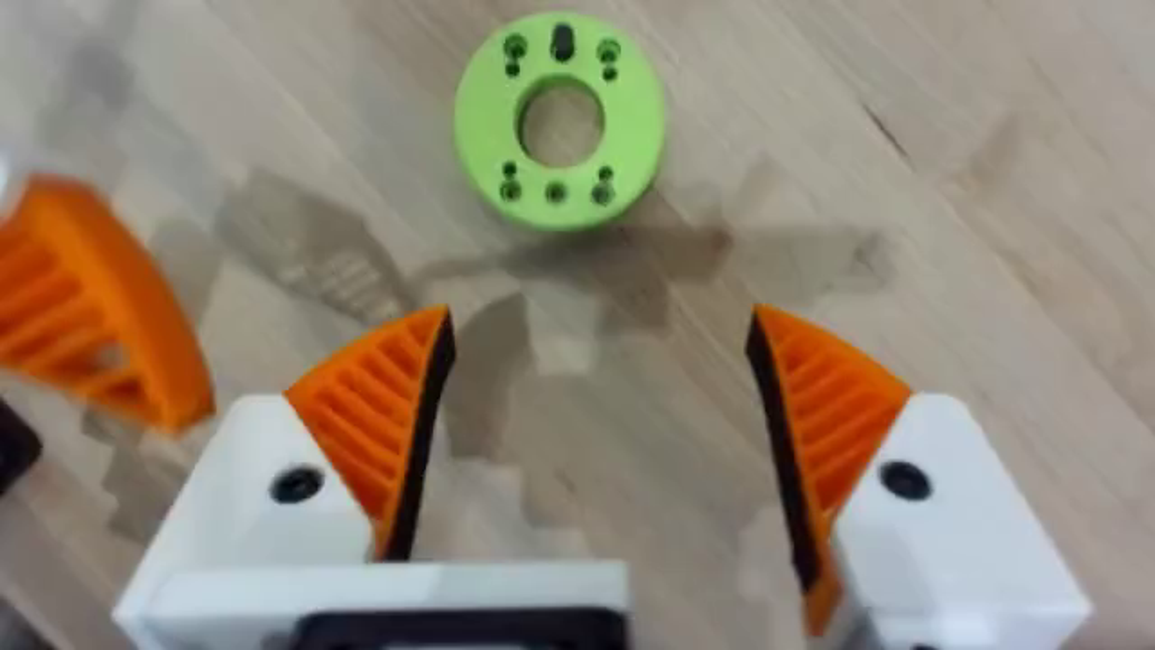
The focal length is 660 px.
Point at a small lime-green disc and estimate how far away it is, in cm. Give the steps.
Location: (554, 47)
Edges: (455, 121), (663, 121)
Span in the image = 663 - 455 = 208 px
Actual span: about 8.6 cm
Depth = focal length * actual span / span in the image = 660 * 8.6 / 208 = 27.3 cm
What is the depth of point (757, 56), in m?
0.288
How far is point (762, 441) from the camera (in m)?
0.303
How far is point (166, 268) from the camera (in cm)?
29.8
